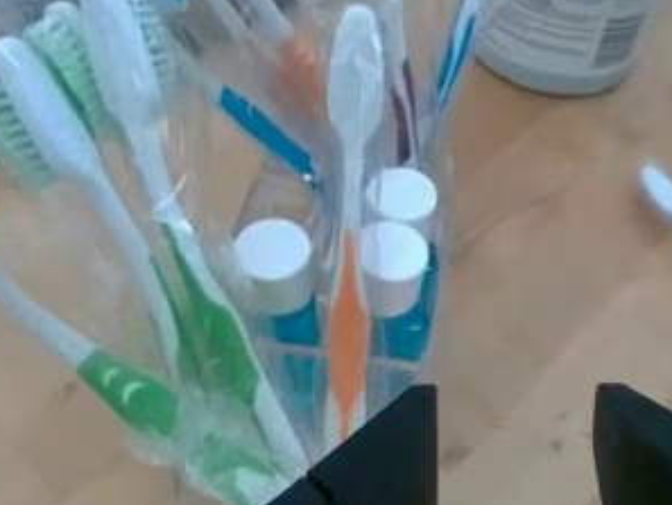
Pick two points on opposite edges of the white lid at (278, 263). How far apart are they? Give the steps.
True span ~ 2.8 cm
Opposite edges: (261, 221), (298, 309)
Span in pixels = sqrt((298 - 261)**2 + (309 - 221)**2) = 95 px
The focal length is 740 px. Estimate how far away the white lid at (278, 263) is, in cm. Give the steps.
Depth = focal length * true span / span in pixels = 740 * 2.8 / 95 = 21.8 cm
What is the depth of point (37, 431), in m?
0.269
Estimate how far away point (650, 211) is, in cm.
37.1
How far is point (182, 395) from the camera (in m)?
0.175
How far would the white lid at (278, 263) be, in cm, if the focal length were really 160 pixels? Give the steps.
Depth = focal length * true span / span in pixels = 160 * 2.8 / 95 = 4.7 cm
